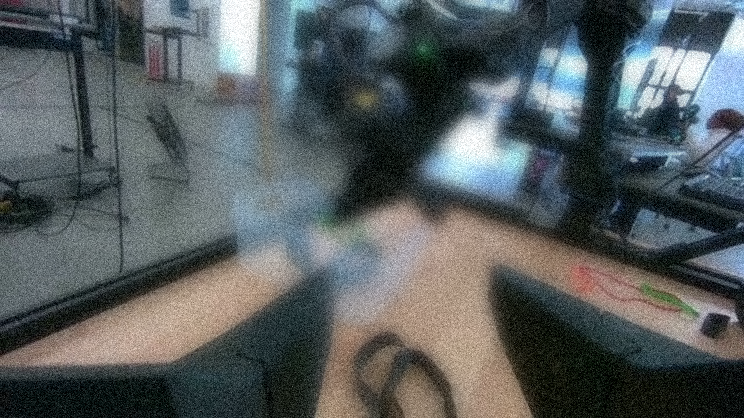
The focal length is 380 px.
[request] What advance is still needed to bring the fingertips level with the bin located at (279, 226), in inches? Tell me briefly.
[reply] Still 9.5 inches.
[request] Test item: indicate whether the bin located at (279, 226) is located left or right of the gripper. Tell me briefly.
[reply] Going by the photo, left.
